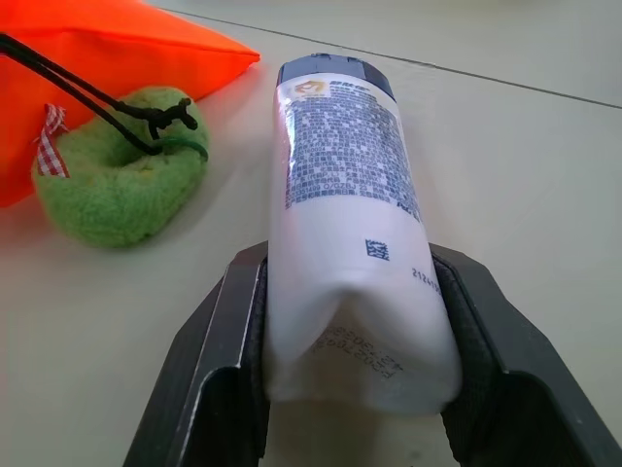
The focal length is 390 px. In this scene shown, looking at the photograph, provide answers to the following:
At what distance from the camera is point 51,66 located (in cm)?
12.3

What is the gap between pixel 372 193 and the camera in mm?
77

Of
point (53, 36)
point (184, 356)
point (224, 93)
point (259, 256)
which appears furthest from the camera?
point (224, 93)

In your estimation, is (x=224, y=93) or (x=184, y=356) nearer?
(x=184, y=356)

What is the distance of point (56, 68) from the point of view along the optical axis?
124 mm

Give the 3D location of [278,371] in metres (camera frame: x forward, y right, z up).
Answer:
(0.067, -0.005, -0.024)

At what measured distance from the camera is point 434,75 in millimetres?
209

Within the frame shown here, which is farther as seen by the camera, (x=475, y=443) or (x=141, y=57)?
(x=141, y=57)

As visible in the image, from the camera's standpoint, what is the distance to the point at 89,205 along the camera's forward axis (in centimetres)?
12.2

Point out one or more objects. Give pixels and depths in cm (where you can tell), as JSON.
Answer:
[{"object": "fuzzy green ring", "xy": [120, 190]}, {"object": "white tube", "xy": [345, 203], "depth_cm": 7.4}]

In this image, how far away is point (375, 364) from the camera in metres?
0.07

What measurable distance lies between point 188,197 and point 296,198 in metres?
0.08

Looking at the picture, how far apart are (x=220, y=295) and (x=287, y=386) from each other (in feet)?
0.07

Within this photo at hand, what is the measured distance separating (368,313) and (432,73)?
187 mm

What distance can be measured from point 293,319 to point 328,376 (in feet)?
0.05

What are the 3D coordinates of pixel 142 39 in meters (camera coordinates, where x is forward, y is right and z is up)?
(0.159, -0.068, 0.080)

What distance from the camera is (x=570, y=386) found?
2.19 inches

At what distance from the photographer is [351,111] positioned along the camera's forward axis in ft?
0.35
